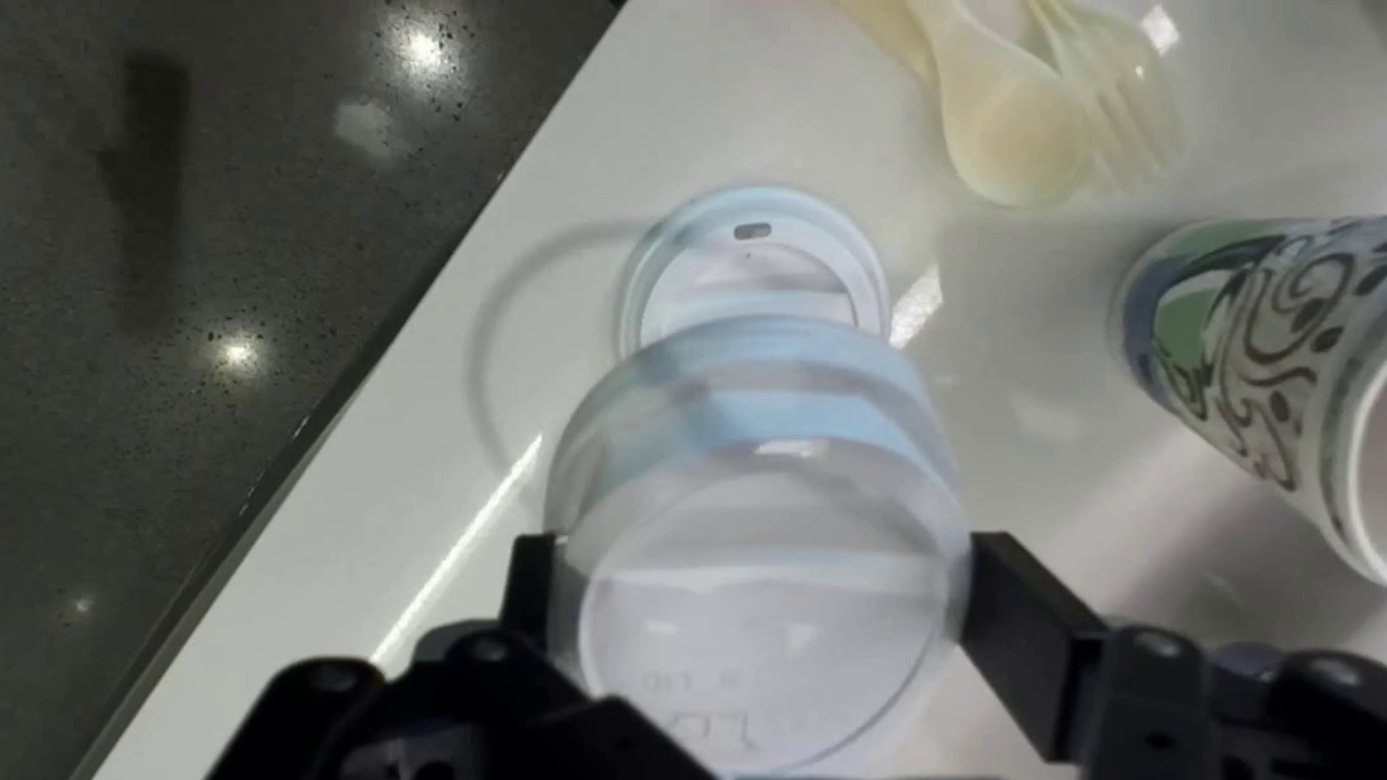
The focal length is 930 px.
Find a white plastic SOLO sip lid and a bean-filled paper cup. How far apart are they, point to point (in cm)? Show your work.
White plastic SOLO sip lid: pixel (759, 250), depth ≈ 27.9 cm
Bean-filled paper cup: pixel (1252, 319), depth ≈ 22.7 cm
Difference across the image ≈ 11.5 cm
Depth difference = 27.9 − 22.7 = 5.2 cm
Distance = √(difference across the image² + depth difference²) = √(11.5² + 5.2²) = 12.6 cm
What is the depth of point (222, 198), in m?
1.158
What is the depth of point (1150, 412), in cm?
31.6
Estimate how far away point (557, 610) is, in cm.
14.9
